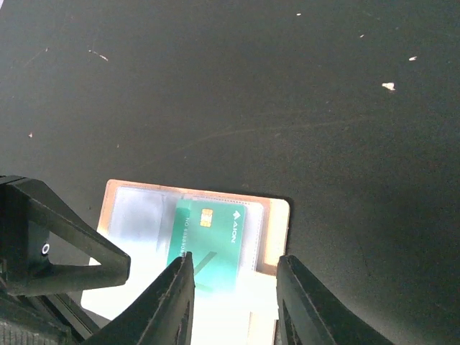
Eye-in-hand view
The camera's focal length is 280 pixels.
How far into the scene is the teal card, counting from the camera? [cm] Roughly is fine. 18
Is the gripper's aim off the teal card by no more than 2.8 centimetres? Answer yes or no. no
